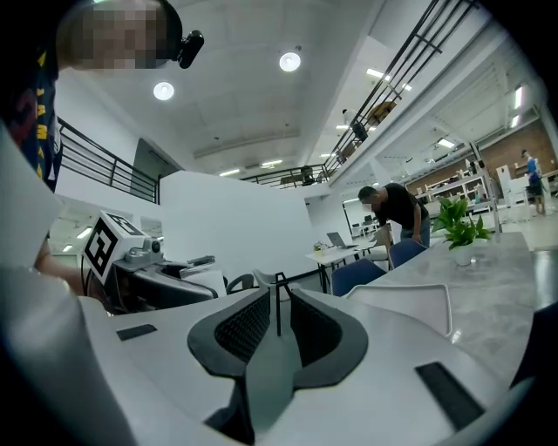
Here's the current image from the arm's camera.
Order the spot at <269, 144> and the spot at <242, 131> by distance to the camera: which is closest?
spot at <242, 131>

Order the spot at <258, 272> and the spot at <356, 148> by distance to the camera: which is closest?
spot at <258, 272>

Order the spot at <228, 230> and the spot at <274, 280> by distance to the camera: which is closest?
spot at <274, 280>

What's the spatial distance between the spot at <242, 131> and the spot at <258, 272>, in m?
5.87

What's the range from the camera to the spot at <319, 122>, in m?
4.15

